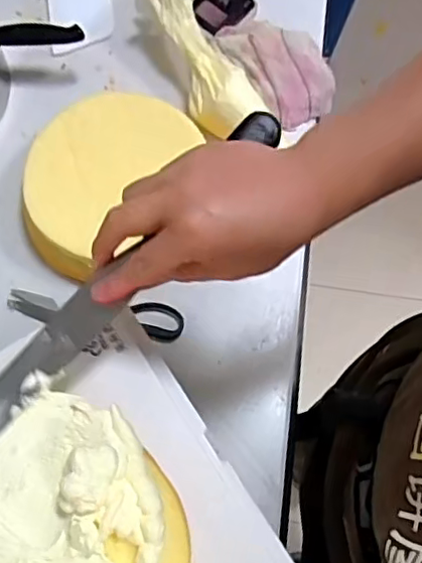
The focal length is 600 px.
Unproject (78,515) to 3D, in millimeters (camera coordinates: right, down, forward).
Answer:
(-90, 158, 375)

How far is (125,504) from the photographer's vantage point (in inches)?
15.28

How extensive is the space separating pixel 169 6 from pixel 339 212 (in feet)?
1.430

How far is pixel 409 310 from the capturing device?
1595 millimetres

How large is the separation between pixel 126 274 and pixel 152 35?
19.56 inches

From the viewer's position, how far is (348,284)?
162.7 centimetres

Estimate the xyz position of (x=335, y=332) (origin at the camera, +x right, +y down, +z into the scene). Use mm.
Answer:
(317, 144, 1565)

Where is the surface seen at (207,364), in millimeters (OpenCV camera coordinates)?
(-5, 92, 642)

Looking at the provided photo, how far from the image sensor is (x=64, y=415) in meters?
0.422

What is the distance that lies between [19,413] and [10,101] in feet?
1.514

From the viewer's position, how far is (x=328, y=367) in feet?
5.009

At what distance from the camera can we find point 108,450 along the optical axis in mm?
391

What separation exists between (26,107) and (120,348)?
16.07 inches

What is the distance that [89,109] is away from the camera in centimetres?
68.7

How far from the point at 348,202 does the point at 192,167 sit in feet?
0.328

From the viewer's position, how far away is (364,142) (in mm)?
401

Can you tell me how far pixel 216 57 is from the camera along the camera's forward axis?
707 mm
